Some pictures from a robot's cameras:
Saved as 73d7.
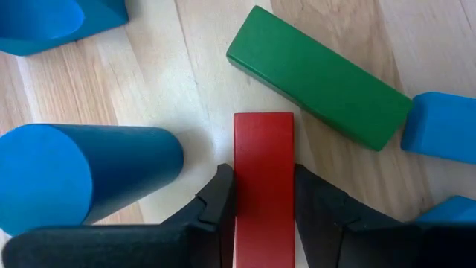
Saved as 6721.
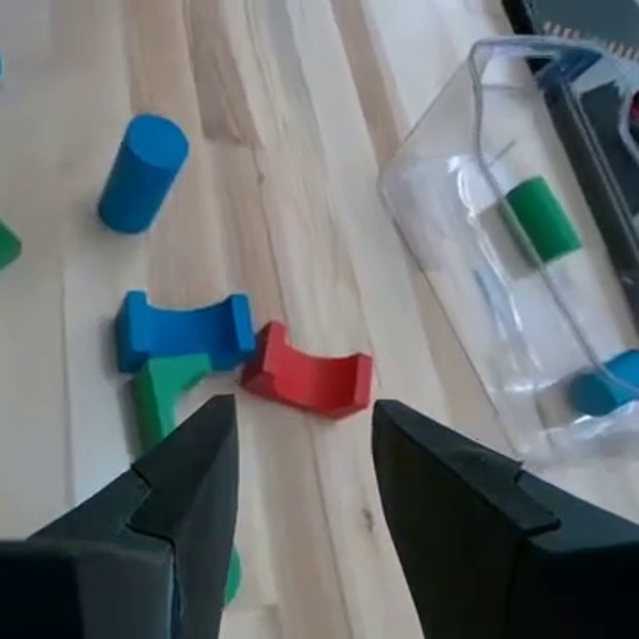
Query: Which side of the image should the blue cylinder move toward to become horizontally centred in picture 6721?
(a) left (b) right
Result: (b)
